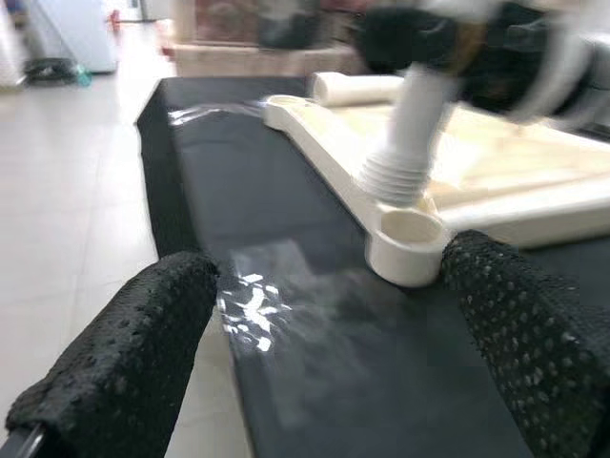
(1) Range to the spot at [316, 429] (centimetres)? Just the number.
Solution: 21.1
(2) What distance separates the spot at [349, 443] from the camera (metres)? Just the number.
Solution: 0.205
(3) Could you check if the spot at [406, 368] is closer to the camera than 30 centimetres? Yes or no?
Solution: yes
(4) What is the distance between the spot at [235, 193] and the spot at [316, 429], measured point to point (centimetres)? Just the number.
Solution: 27.0
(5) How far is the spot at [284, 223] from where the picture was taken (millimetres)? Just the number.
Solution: 378
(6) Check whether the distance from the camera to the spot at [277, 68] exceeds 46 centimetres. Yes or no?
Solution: yes
